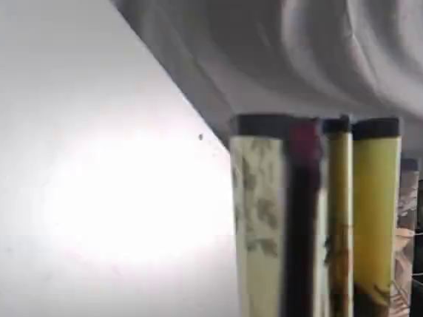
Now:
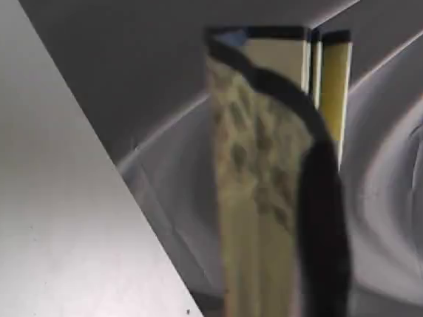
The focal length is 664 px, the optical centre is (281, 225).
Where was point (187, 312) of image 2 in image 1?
[200, 137]
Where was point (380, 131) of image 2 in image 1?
out of view
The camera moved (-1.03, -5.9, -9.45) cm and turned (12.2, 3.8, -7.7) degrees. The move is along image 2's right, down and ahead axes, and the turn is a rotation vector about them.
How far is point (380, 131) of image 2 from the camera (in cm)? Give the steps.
Match in image 1: out of view, so can't triangulate
Estimated depth ≈ 177.6 cm
